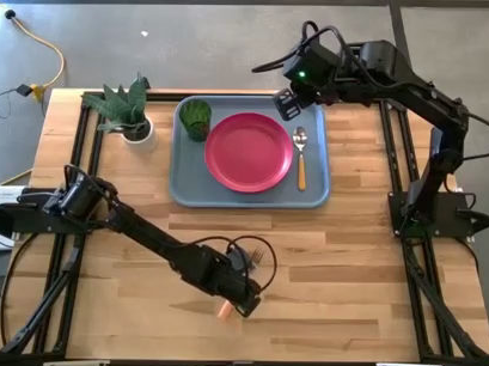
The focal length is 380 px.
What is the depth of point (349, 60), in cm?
59.0
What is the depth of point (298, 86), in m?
0.735
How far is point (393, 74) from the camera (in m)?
0.549
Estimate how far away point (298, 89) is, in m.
0.719
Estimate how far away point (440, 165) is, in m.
0.700
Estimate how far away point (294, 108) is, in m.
0.711
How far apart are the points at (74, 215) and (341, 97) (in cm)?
50.9
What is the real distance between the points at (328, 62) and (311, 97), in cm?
14.7
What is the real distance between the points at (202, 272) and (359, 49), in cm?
49.7
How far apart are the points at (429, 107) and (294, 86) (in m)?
0.243
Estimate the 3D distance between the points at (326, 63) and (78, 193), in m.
0.489
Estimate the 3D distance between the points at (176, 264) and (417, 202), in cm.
57.3
